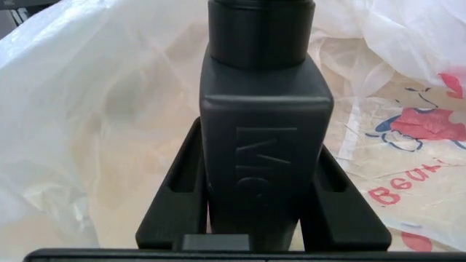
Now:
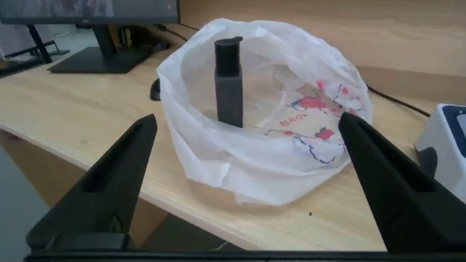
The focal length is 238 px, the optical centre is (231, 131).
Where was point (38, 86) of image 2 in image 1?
out of view
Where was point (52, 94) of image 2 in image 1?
out of view
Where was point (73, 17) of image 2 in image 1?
out of view
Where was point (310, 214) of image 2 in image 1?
out of view
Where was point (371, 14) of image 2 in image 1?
out of view
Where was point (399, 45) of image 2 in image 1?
out of view
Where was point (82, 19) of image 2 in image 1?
out of view
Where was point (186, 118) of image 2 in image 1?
out of view
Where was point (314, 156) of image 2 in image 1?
out of view
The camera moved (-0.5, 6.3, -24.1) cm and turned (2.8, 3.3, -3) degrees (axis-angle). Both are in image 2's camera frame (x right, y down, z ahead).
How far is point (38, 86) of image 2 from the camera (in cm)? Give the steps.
Same point in image 1: out of view, so can't triangulate
Depth ~ 56.6 cm
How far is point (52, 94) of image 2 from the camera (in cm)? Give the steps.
Same point in image 1: out of view, so can't triangulate
Depth ~ 52.4 cm
